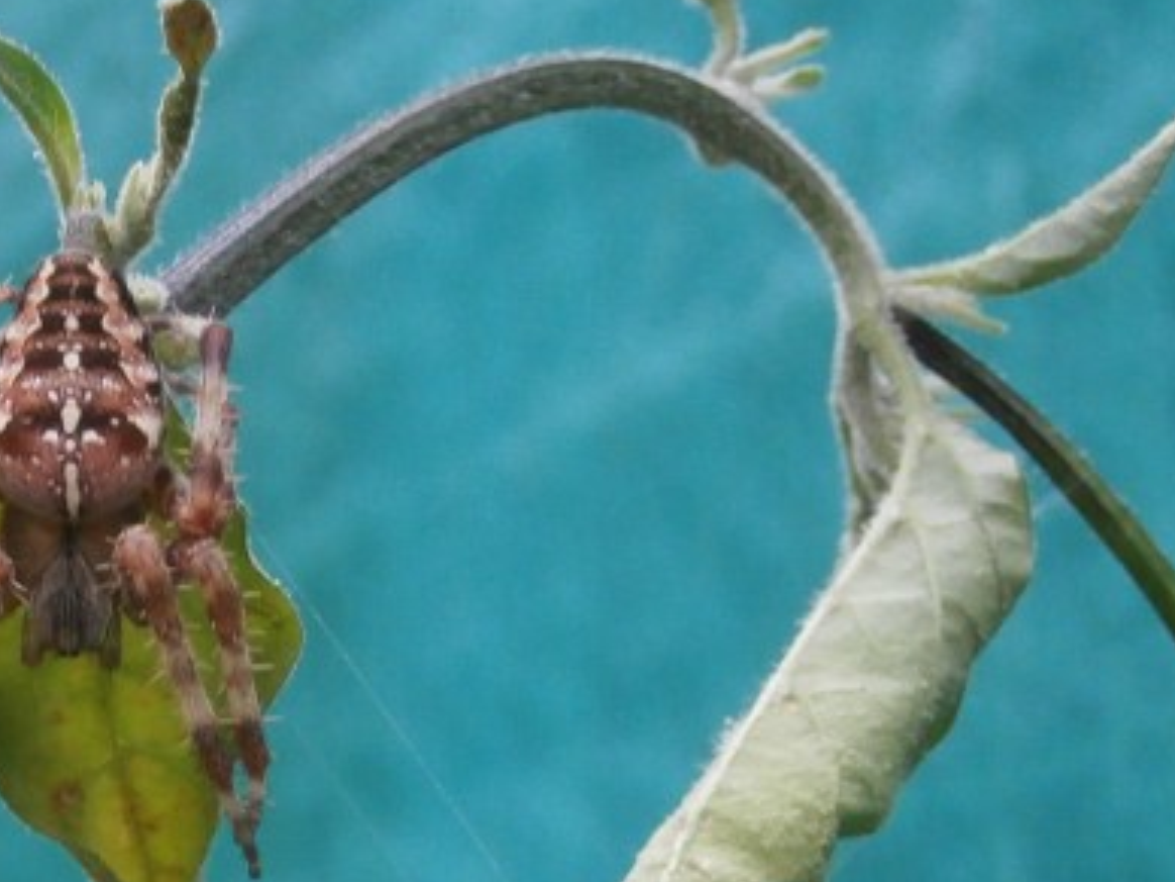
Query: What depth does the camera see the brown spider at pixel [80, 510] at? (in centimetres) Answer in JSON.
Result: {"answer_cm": 17.9}
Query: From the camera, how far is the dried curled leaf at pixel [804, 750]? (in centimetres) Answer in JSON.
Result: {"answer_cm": 15.4}
